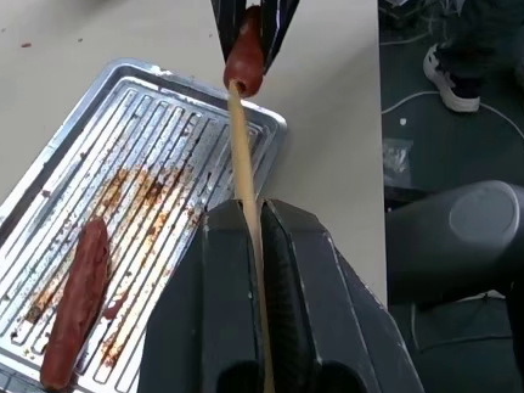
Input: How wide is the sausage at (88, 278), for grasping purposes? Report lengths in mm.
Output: It's about 21 mm across.
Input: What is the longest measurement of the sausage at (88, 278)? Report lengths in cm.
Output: About 9.3 cm.
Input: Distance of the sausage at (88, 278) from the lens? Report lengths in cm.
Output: 26.6 cm from the camera.
